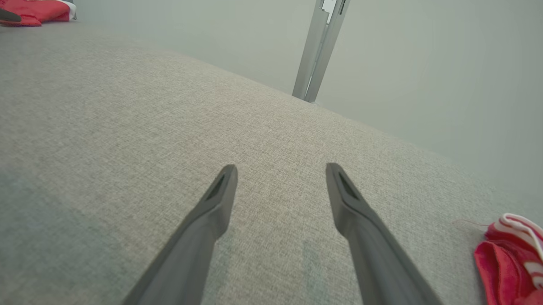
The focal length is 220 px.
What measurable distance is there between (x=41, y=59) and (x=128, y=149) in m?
0.210

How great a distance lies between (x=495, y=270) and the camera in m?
0.132

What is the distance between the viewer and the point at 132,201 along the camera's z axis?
5.06 inches

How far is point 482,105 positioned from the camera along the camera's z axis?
482 millimetres

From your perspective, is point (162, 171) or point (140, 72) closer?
point (162, 171)

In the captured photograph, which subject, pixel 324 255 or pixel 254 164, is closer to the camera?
pixel 324 255

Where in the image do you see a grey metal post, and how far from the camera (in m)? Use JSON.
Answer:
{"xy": [318, 45], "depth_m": 0.571}

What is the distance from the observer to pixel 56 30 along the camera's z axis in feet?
1.118

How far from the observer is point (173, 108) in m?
0.213

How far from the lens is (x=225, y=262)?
113 millimetres

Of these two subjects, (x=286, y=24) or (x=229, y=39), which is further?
(x=229, y=39)

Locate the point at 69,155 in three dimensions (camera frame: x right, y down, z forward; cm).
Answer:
(-13.4, 0.2, 14.4)

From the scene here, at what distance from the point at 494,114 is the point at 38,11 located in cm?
93.0

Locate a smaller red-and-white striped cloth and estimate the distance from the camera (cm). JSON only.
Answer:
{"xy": [517, 262], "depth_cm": 13.1}

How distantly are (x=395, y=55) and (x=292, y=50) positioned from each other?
0.253 m

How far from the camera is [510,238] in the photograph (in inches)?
5.59

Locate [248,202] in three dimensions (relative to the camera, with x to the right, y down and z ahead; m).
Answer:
(-0.015, 0.033, 0.144)

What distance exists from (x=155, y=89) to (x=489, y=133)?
0.690m

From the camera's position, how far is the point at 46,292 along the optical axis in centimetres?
8.9
